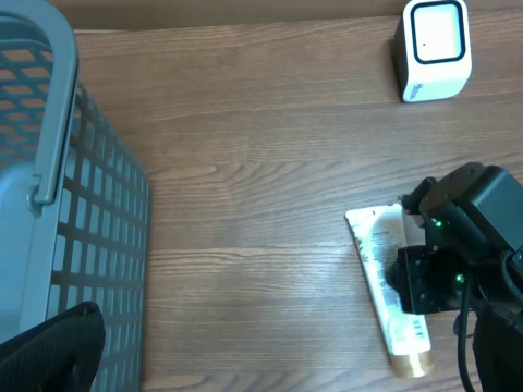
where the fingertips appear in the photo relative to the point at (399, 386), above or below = above
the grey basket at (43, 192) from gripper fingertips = 0.207 m
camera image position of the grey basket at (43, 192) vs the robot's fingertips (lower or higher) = higher
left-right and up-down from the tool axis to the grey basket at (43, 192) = left by 0.155 m, down by 0.025 m
